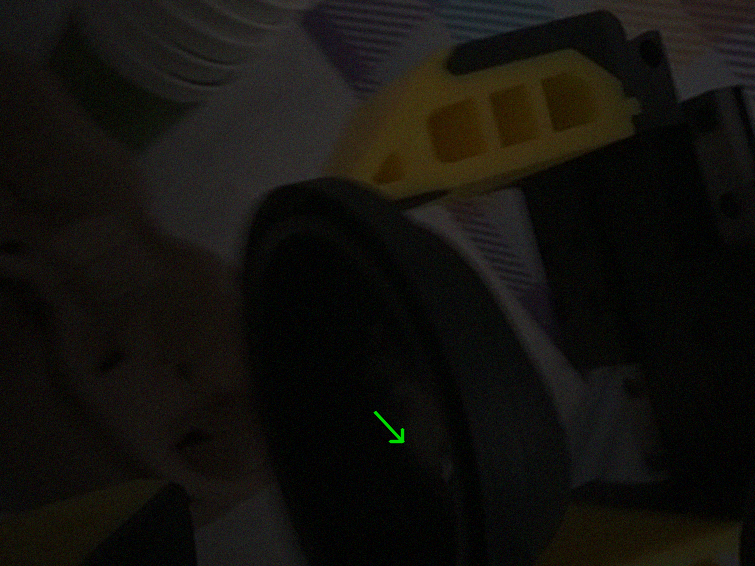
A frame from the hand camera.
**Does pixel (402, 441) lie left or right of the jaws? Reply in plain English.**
Pixel (402, 441)? left.

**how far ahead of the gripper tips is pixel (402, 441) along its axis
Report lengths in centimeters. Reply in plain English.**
4.2 centimeters in the pointing direction.

